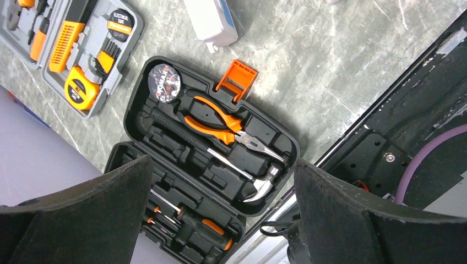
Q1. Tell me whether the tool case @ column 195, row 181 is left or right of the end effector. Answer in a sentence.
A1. From the hand's current position, the tool case @ column 195, row 181 is to the left.

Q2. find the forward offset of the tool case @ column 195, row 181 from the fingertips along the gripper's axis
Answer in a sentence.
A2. The approach-axis offset between the TCP and the tool case @ column 195, row 181 is 8.9 cm.

